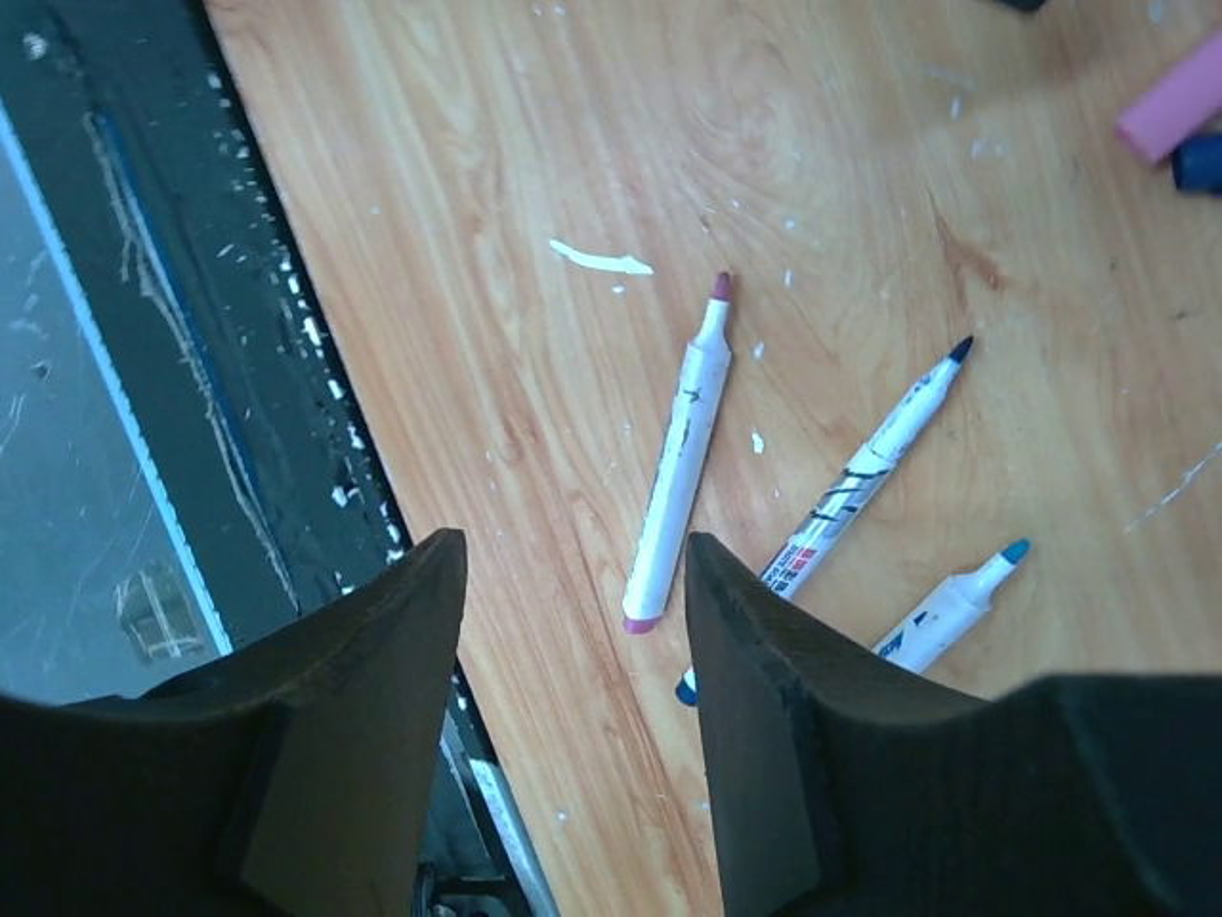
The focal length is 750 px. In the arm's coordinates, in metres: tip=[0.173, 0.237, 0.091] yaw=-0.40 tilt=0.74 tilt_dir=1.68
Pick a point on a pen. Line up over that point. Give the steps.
Pen: at (707, 362)
Spot straight below the gripper: (688, 466)
Gap right in the image ~ 0.005 m
Gap up in the image ~ 0.030 m
Image right, in the arm's axes = (cos(yaw), sin(yaw)) = (cos(-0.40), sin(-0.40)) = (0.921, -0.389)
Image up, in the arm's axes = (-sin(yaw), cos(yaw)) = (0.389, 0.921)
Move = gap right * image right + gap up * image up = 0.005 * (0.921, -0.389) + 0.030 * (0.389, 0.921) = (0.016, 0.026) m
Goal = tip + move = (0.173, 0.237) + (0.016, 0.026) = (0.189, 0.263) m
Distance to move = sqrt(0.016**2 + 0.026**2) = 0.031 m
Lined up before the move (within 0.02 m)? 0.031 >= 0.02, so no
